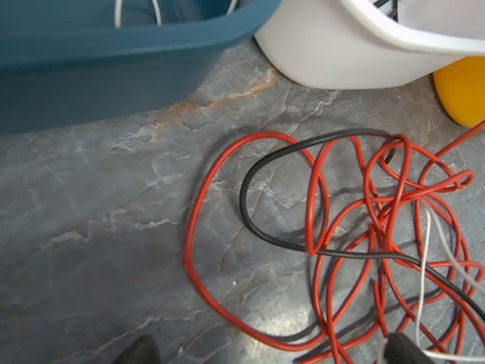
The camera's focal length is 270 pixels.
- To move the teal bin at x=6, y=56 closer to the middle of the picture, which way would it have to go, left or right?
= right
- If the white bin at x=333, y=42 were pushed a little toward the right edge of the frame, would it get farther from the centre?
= yes
